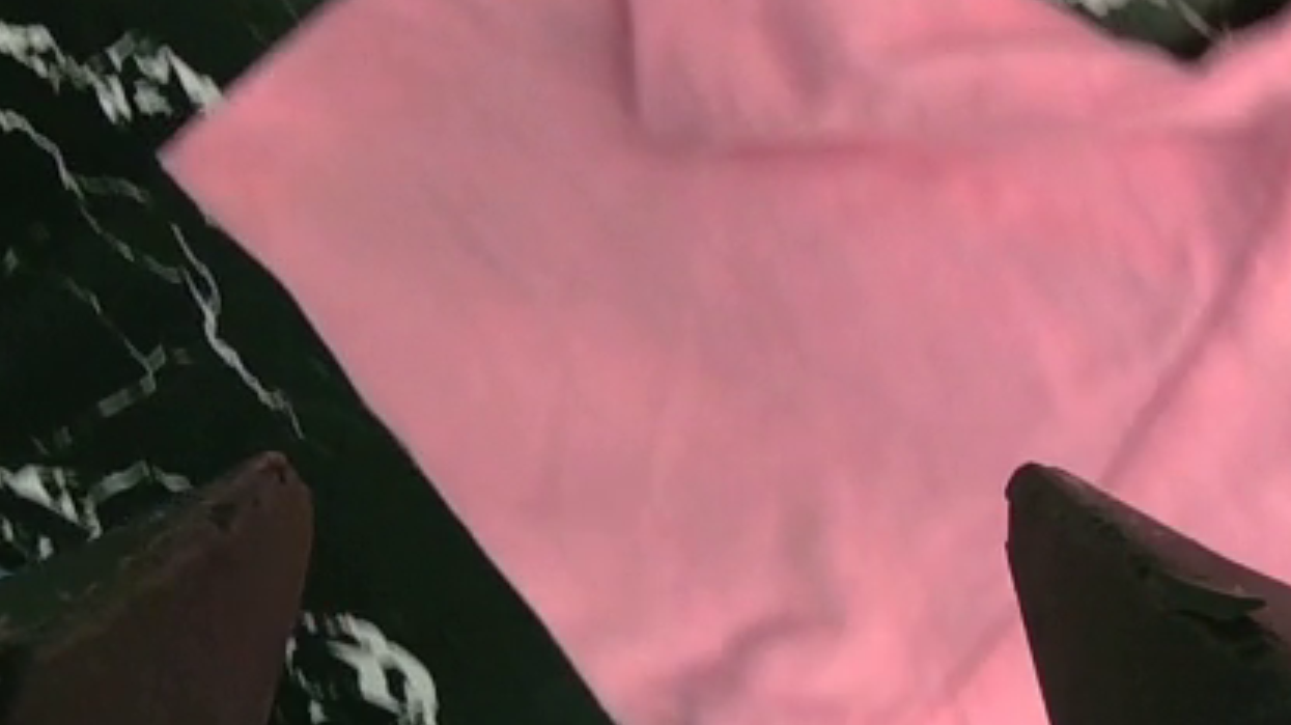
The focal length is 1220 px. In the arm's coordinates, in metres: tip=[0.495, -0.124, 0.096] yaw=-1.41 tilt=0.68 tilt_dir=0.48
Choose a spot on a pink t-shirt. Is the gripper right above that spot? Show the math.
Pink t-shirt: pixel (717, 219)
Where the gripper would land: (769, 350)
Offset right in the picture ≈ -0.010 m
Offset up in the picture ≈ 0.024 m
Picture right, in the arm's axes = (cos(yaw), sin(yaw)) = (cos(-1.41), sin(-1.41)) = (0.160, -0.987)
Picture up, in the arm's axes = (-sin(yaw), cos(yaw)) = (0.987, 0.160)
Move = offset right × picture right + offset up × picture up = -0.010 × (0.160, -0.987) + 0.024 × (0.987, 0.160) = (0.022, 0.014) m
New position = tip + move = (0.495, -0.124) + (0.022, 0.014) = (0.517, -0.110) m
Distance to move = √(0.022² + 0.014²) = 0.026 m
Lined up (within 0.02 m)? 0.026 ≥ 0.02, so no
